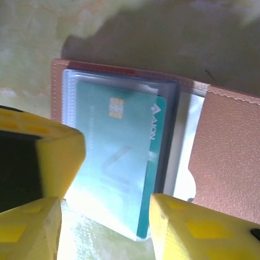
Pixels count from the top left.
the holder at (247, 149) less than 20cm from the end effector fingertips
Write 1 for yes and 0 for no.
1
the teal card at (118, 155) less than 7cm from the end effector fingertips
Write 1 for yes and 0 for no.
1
